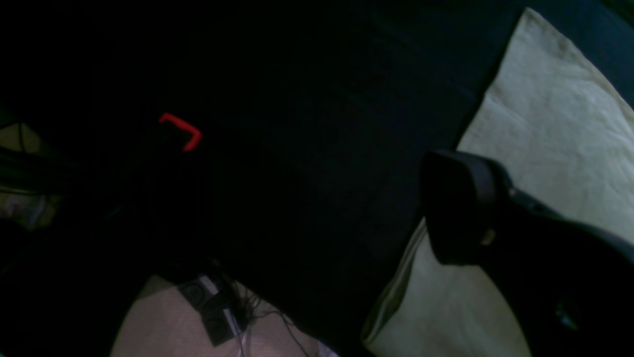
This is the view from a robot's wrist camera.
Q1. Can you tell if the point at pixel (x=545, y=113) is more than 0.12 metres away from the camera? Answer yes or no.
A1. Yes

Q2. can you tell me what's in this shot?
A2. a light greyish-beige cloth lies on a black surface between two dark gripper fingers, with some cables and black plug-like items on the floor below.

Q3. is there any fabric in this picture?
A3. yes, there's a piece of fabric on the right side.

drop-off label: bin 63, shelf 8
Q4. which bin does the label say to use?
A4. the label says bin 63.

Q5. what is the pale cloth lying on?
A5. the pale cloth is lying on a black surface.

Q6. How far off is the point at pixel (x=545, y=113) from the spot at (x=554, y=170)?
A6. Approx. 0.054 metres

